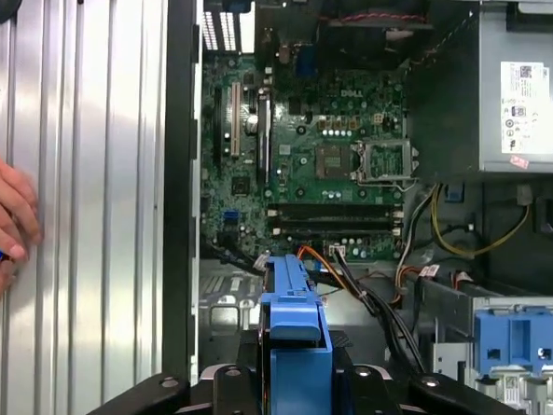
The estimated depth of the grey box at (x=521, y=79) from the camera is 31.6 cm.
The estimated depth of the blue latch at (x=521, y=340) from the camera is 30.5 cm.
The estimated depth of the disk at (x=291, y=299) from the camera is 14.1 cm.
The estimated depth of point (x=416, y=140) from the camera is 43.4 cm.
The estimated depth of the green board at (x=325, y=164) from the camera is 44.4 cm.
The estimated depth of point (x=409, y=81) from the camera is 45.1 cm.
